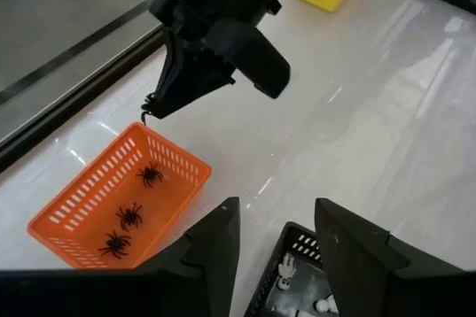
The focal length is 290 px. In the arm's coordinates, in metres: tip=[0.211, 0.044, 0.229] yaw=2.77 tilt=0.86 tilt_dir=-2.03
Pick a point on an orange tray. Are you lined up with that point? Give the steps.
Orange tray: at (71, 225)
Where the gripper would land if it went straight down: (240, 281)
Offset right in the picture: about -0.187 m
Offset up in the picture: about 0.053 m
Picture right, in the arm's axes = (cos(yaw), sin(yaw)) = (cos(2.77), sin(2.77)) = (-0.932, 0.363)
Picture up, in the arm's axes = (-sin(yaw), cos(yaw)) = (-0.363, -0.932)
Move = offset right * picture right + offset up * picture up = -0.187 * (-0.932, 0.363) + 0.053 * (-0.363, -0.932) = (0.155, -0.117) m
New position = tip + move = (0.211, 0.044) + (0.155, -0.117) = (0.366, -0.073) m
Length of the move = sqrt(0.155^2 + (-0.117)^2) = 0.194 m
Lined up (within 0.02 m)? 0.194 >= 0.02, so no
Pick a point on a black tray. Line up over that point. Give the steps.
Black tray: at (277, 303)
Where the gripper would land if it went straight down: (240, 281)
Offset right in the picture: about 0.038 m
Offset up in the picture: about -0.022 m
Picture right, in the arm's axes = (cos(yaw), sin(yaw)) = (cos(2.77), sin(2.77)) = (-0.932, 0.363)
Picture up, in the arm's axes = (-sin(yaw), cos(yaw)) = (-0.363, -0.932)
Move = offset right * picture right + offset up * picture up = 0.038 * (-0.932, 0.363) + (-0.022) * (-0.363, -0.932) = (-0.027, 0.034) m
New position = tip + move = (0.211, 0.044) + (-0.027, 0.034) = (0.184, 0.078) m
Length of the move = sqrt((-0.027)^2 + 0.034^2) = 0.043 m
Lined up already (within 0.02 m)? 0.043 >= 0.02, so no
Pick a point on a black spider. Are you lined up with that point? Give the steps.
Black spider: at (117, 243)
Where the gripper would land if it went straight down: (240, 281)
Offset right in the picture: about -0.138 m
Offset up in the picture: about 0.037 m
Picture right, in the arm's axes = (cos(yaw), sin(yaw)) = (cos(2.77), sin(2.77)) = (-0.932, 0.363)
Picture up, in the arm's axes = (-sin(yaw), cos(yaw)) = (-0.363, -0.932)
Move = offset right * picture right + offset up * picture up = -0.138 * (-0.932, 0.363) + 0.037 * (-0.363, -0.932) = (0.115, -0.085) m
New position = tip + move = (0.211, 0.044) + (0.115, -0.085) = (0.326, -0.041) m
Length of the move = sqrt(0.115^2 + (-0.085)^2) = 0.143 m
Lined up (within 0.02 m)? 0.143 >= 0.02, so no
